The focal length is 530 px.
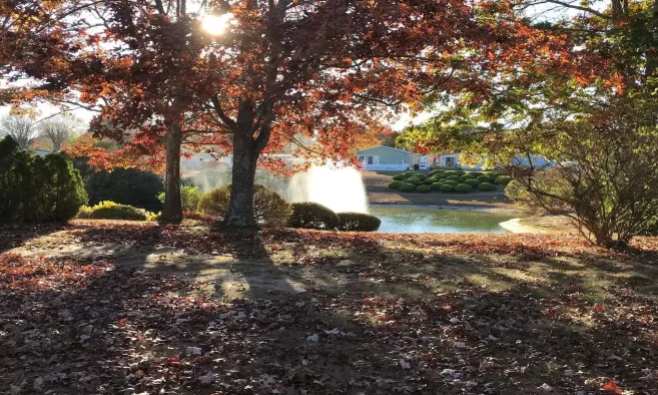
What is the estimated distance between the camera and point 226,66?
8.62 m

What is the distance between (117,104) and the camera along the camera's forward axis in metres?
9.24

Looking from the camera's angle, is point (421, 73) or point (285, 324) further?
point (421, 73)

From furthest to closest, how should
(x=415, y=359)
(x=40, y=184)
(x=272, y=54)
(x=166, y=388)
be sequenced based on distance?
1. (x=40, y=184)
2. (x=272, y=54)
3. (x=415, y=359)
4. (x=166, y=388)

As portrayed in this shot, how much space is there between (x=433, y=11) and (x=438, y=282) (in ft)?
12.2

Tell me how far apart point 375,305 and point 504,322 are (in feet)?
4.23

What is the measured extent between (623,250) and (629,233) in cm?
38

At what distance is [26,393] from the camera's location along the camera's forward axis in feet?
11.2

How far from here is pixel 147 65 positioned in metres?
7.51

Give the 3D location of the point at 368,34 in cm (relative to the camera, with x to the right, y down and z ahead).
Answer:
(51, -211, 684)

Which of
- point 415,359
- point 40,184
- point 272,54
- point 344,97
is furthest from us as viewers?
point 40,184

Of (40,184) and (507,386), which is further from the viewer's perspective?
(40,184)

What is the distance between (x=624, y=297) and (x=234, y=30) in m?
6.36

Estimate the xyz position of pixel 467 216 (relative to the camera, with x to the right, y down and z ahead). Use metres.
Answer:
(6.88, 0.92, 26.46)

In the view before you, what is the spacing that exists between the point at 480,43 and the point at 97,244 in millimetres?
7427

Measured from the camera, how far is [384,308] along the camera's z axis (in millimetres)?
5505

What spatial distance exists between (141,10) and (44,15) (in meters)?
2.93

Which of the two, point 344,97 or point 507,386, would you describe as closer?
point 507,386

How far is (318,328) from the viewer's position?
4812mm

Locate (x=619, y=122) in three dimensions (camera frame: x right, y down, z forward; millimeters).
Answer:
(4849, -1247, 8883)

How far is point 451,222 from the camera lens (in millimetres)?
23550

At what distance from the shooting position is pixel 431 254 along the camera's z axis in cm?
908

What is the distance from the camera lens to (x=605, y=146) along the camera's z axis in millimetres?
9152
